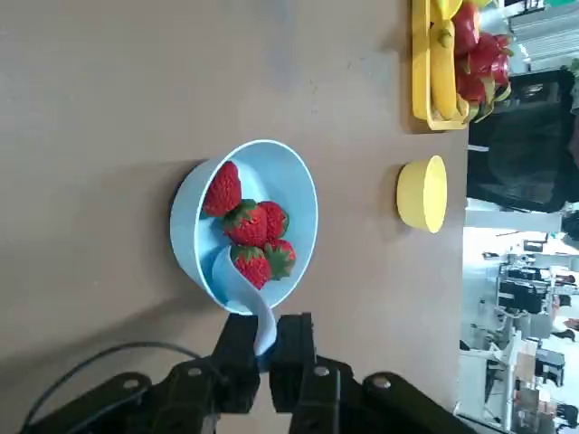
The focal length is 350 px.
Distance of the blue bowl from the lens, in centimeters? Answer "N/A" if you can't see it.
About 28.3 cm.
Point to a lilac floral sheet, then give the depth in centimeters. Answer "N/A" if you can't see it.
N/A
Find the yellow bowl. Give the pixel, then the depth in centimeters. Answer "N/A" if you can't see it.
[422, 193], 48.7 cm
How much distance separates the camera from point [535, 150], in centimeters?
Its depth is about 128.5 cm.
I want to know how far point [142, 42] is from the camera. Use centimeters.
Estimated at 21.2 cm.
